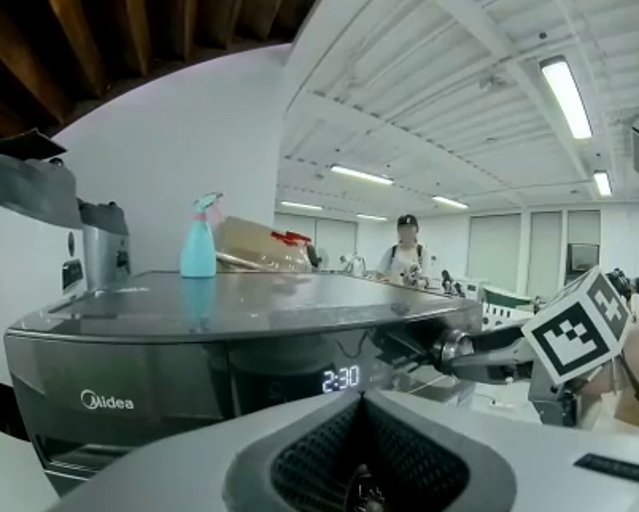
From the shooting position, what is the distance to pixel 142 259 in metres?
1.336

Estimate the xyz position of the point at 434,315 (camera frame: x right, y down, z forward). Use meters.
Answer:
(0.143, 0.075, 0.271)

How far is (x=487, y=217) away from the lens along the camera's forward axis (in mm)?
4481

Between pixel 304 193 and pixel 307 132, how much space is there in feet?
8.447

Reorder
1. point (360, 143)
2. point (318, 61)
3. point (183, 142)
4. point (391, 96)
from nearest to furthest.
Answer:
point (183, 142) → point (318, 61) → point (391, 96) → point (360, 143)

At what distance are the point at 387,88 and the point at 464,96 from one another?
32.16 inches

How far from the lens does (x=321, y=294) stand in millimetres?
391

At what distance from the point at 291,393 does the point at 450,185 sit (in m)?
5.210

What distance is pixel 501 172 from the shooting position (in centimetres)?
345.6

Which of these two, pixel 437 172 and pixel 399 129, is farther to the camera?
pixel 437 172

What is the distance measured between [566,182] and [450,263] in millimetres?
2909

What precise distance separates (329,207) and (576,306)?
19.359 feet

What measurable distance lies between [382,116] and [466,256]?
3624mm

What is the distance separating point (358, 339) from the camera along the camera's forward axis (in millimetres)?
221

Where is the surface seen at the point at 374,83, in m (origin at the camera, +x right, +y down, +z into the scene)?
(0.487, -1.742, 2.103)

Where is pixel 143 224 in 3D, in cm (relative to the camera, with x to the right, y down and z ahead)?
(-106.2, -19.6, 133.4)

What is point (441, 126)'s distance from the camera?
2666mm

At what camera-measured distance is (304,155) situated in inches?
163.91

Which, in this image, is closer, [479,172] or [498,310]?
[498,310]

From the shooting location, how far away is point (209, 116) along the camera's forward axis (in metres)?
1.468

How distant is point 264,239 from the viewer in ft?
5.299

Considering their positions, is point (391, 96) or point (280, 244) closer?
point (280, 244)

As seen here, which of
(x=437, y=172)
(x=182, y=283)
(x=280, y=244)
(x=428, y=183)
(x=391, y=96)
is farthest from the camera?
(x=428, y=183)
